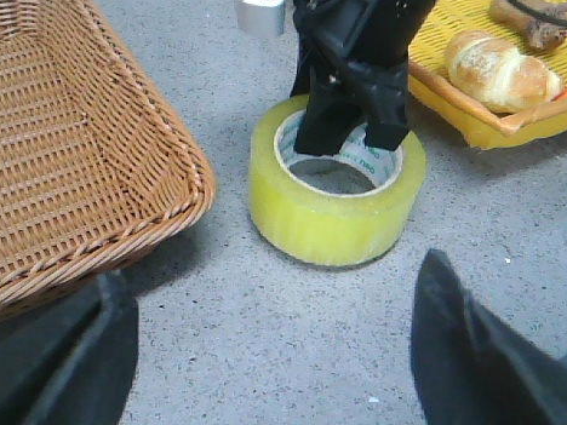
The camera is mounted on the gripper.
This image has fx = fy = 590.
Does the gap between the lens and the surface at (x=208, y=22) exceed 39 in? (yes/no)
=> No.
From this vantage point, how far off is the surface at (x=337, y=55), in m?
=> Approx. 0.326 m.
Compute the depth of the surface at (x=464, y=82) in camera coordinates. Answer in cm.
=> Approx. 45.6 cm.
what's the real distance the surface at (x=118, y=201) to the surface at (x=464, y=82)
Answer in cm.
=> Approx. 27.3 cm.
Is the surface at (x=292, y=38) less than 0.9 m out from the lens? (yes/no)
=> Yes.
